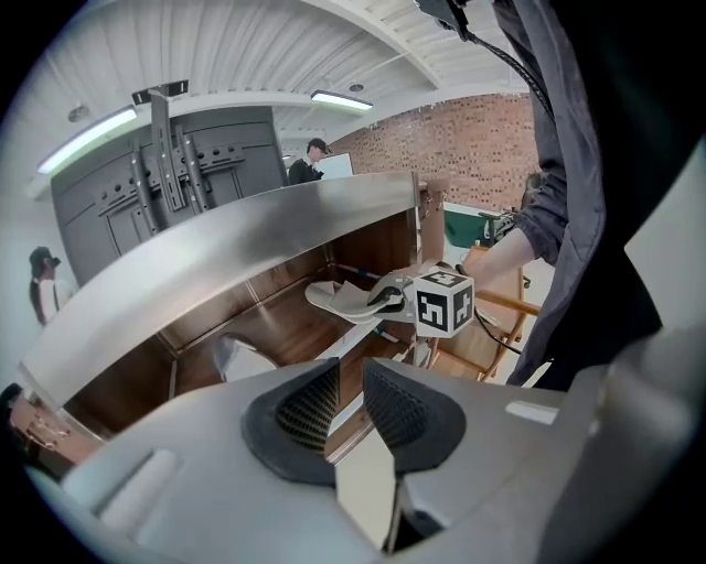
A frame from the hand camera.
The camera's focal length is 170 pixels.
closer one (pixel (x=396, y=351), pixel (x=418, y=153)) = pixel (x=396, y=351)
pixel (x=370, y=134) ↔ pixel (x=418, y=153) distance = 1.23 m
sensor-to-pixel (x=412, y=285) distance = 0.26 m
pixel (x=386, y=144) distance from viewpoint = 2.86 m
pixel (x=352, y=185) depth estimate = 0.21 m
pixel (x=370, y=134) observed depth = 2.94 m
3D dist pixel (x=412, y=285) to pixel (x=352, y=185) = 0.18 m
